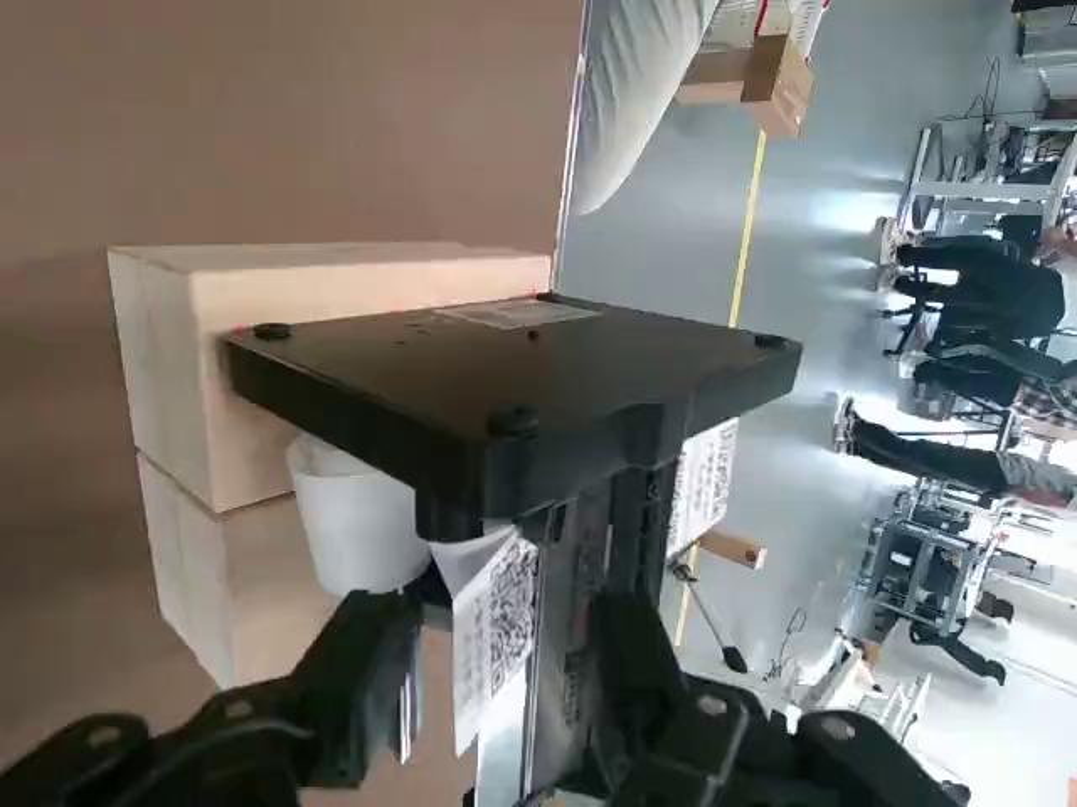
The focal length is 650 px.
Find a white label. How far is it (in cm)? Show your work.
Location: (507, 315)
Edges: (440, 314), (598, 314)
Apparent size = 598 − 440 = 158 px
Actual size ≈ 7.7 cm
Distance = focal length × actual size ÷ apparent size = 650 × 7.7 ÷ 158 = 31.7 cm
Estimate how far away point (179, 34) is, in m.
0.294
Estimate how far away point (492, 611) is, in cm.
18.8
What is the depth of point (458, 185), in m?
0.433
